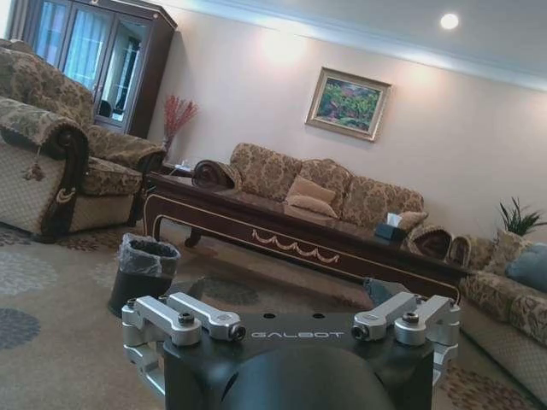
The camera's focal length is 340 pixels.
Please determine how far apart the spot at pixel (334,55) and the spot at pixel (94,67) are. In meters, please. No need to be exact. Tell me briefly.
About 2.7 m, straight-line.
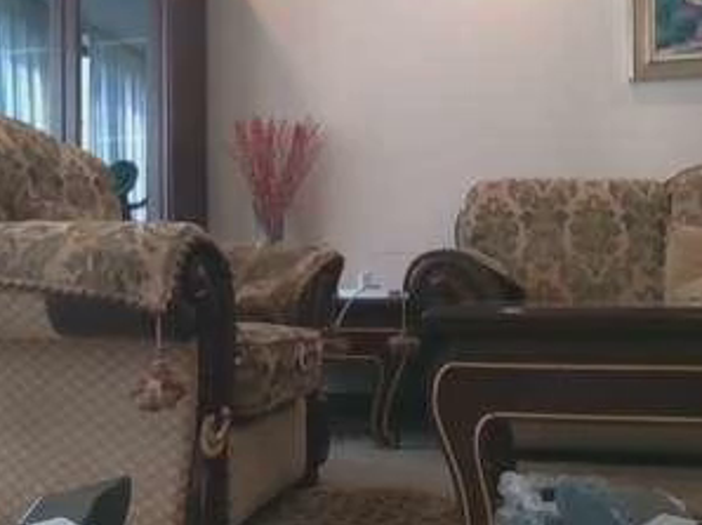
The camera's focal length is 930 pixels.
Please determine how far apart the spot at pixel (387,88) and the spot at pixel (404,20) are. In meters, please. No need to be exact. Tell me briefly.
About 0.3 m, straight-line.
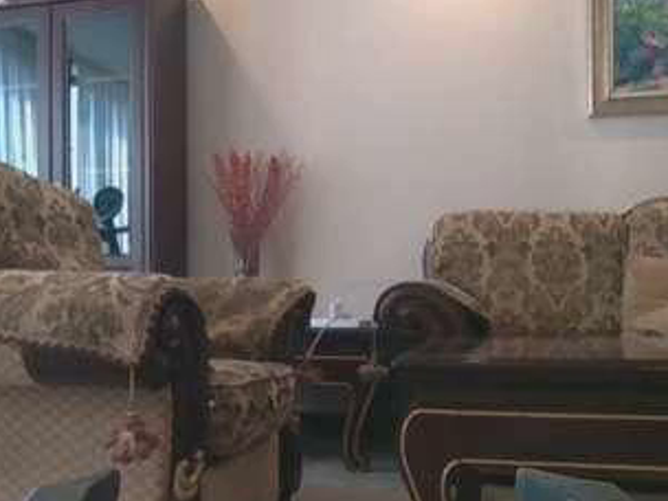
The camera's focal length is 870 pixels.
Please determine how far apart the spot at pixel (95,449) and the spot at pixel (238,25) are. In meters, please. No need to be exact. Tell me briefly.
About 2.8 m, straight-line.
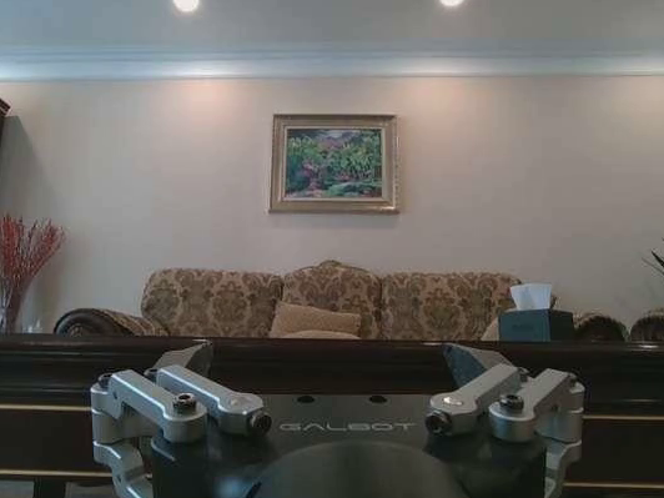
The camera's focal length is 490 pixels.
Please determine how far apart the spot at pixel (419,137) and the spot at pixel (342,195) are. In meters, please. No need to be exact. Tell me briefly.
About 0.6 m, straight-line.
